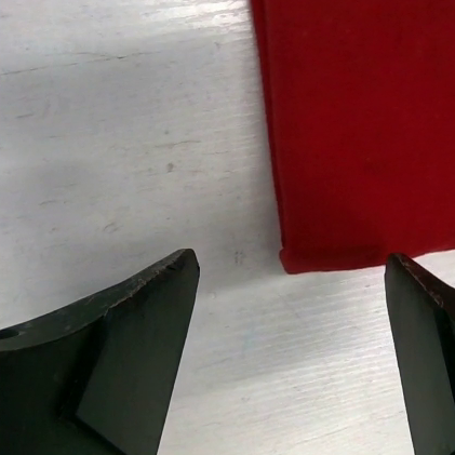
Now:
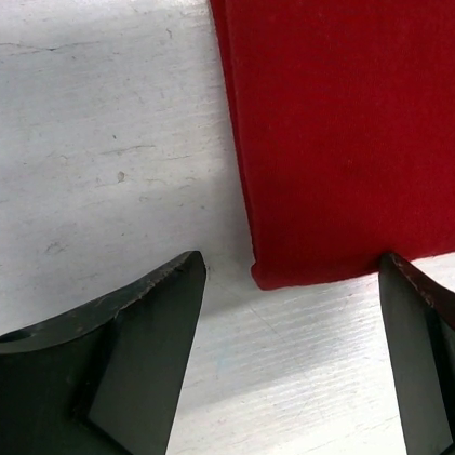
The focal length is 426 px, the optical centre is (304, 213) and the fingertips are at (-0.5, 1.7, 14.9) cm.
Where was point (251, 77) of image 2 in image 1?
[285, 84]
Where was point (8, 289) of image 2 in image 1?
[70, 261]
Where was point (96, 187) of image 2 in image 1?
[149, 176]
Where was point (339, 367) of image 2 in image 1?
[356, 355]
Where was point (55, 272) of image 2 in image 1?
[110, 249]
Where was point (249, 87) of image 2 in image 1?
[283, 92]
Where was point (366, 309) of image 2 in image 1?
[383, 301]
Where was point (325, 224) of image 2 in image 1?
[347, 217]
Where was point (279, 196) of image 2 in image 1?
[306, 189]
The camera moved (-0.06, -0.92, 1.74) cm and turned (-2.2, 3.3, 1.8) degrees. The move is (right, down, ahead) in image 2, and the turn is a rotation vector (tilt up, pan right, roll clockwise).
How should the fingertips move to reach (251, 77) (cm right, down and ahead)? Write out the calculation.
Same point in image 1: (285, 84)
Lens distortion: small
With the camera's turn undone = (285, 84) rotated by (2.2, -3.3, -1.8) degrees = (256, 66)
Shift in y = 66 - 77 = -11 px
Pixels from centre = 66 - 213 = -147 px
Depth = (focal length * move down - pixels from centre * move ahead) / shift = (426 * (-0.92) - (-147) * 1.74) / (-11) = (-391.92 - (-255.78)) / (-11) = -136.14 / (-11) = 12.4 cm
Right of the camera = (x - centre x) * depth / focal length = (251 - 304) * 12.4 / 426 = -1.5 cm
Down from the camera = (y - centre y) * depth / focal length = (77 - 213) * 12.4 / 426 = -4.0 cm
From the fingertips = (right, down, depth) - fingertips = (-1.5, -4.0, 12.4) - (-0.5, 1.7, 14.9) = (-1.0, -5.7, -2.5) cm
Between the fingers? no
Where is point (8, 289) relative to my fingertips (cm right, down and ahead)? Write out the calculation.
Same point in image 1: (70, 261)
Lens distortion: small
With the camera's turn undone = (70, 261) rotated by (2.2, -3.3, -1.8) degrees = (39, 254)
Shift in y = 254 - 289 = -35 px
Pixels from centre = 254 - 213 = 41 px
Depth = (focal length * move down - pixels from centre * move ahead) / shift = (426 * (-0.92) - 41 * 1.74) / (-35) = (-391.92 - 71.34) / (-35) = -463.26 / (-35) = 13.2 cm
Right of the camera = (x - centre x) * depth / focal length = (8 - 304) * 13.2 / 426 = -9.2 cm
Down from the camera = (y - centre y) * depth / focal length = (289 - 213) * 13.2 / 426 = 2.4 cm
From the fingertips = (right, down, depth) - fingertips = (-9.2, 2.4, 13.2) - (-0.5, 1.7, 14.9) = (-8.7, 0.7, -1.7) cm
Between the fingers? no
